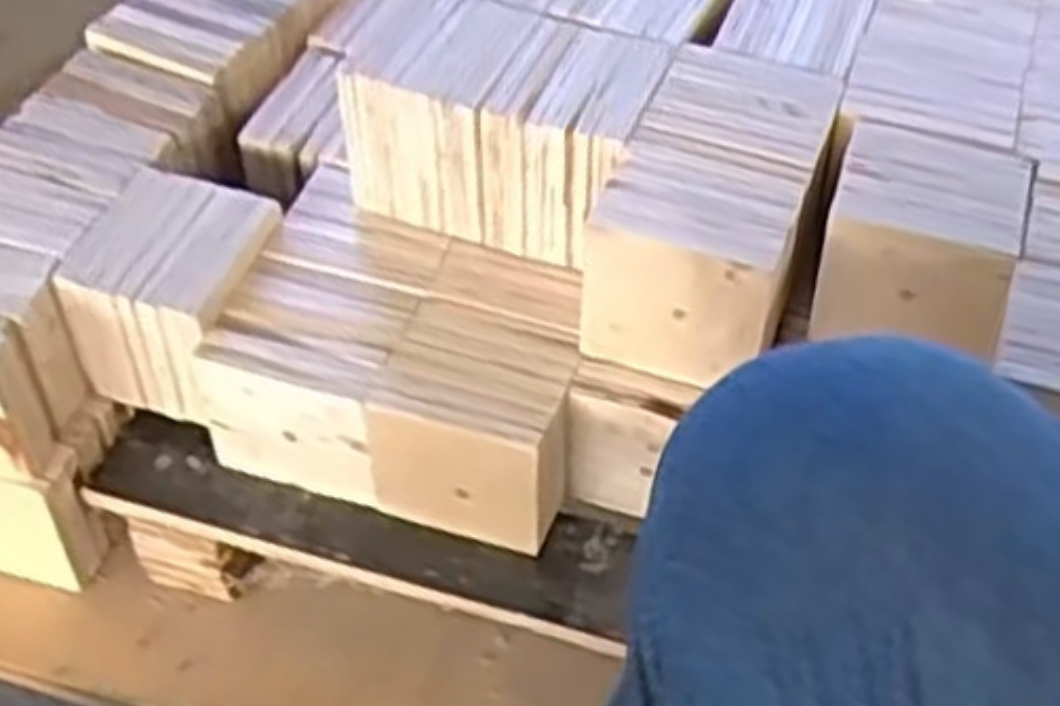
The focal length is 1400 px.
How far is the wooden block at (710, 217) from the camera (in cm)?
72.2
